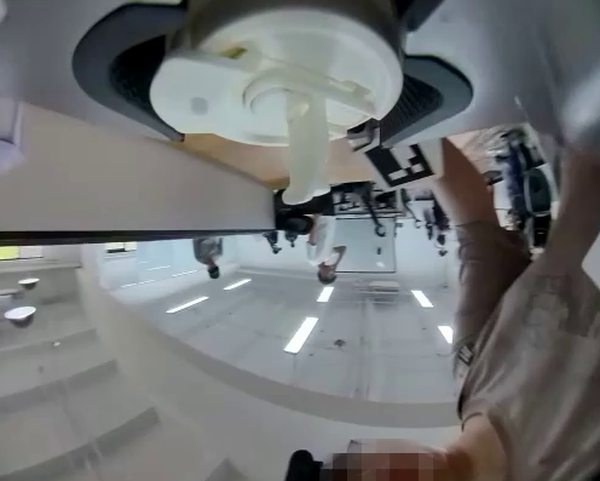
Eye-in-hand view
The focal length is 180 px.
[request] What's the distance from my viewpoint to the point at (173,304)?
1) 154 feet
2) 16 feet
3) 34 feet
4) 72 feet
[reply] 2)
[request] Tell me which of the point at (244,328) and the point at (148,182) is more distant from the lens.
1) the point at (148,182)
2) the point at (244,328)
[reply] 2)
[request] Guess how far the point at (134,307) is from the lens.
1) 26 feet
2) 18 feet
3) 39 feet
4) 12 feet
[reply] 4)
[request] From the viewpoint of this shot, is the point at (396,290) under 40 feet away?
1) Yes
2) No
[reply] 1)
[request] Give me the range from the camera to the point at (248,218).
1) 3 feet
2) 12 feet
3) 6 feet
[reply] 1)
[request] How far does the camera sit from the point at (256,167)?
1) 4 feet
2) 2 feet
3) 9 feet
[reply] 2)
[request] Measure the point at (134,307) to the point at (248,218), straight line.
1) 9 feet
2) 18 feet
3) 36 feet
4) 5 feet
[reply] 2)
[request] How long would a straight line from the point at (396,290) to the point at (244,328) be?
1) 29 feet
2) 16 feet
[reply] 2)
